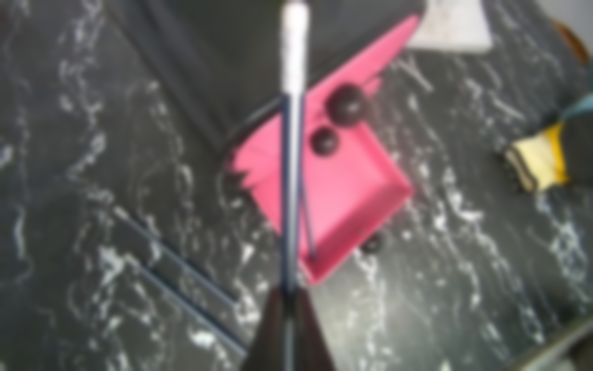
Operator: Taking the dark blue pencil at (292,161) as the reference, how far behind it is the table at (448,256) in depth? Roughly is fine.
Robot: 0.22 metres.
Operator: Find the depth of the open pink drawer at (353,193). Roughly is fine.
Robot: 0.29 metres.
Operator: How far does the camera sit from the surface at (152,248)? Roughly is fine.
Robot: 0.26 metres.
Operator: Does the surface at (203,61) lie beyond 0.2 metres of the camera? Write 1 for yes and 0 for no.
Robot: 0
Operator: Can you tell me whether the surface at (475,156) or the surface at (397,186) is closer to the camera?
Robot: The surface at (397,186).
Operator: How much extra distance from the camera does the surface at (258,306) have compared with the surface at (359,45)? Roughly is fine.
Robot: 0.12 metres.
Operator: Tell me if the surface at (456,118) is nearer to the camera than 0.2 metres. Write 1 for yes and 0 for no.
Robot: 0
